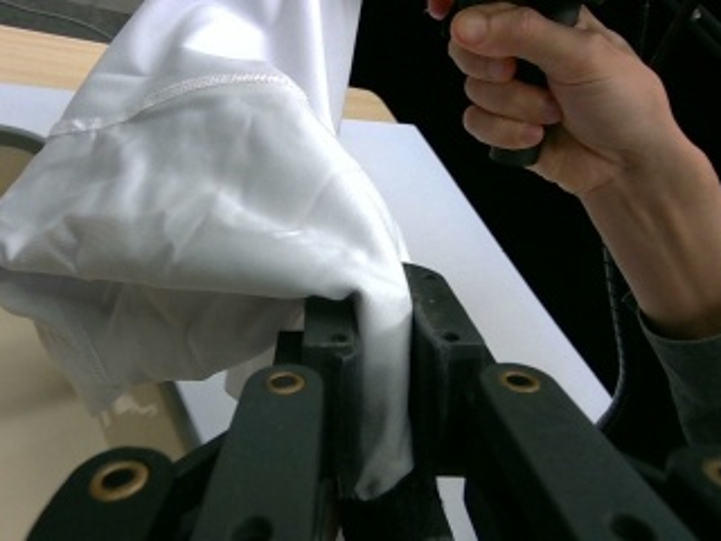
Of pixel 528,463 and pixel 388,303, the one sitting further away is pixel 388,303.
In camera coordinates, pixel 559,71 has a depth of 0.212 meters.
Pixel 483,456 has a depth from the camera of 0.074 meters.
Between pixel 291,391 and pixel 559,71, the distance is 0.199 meters.
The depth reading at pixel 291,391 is 0.069 meters.
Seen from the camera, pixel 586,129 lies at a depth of 0.231 meters.
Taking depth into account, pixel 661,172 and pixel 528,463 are 0.237 meters apart.
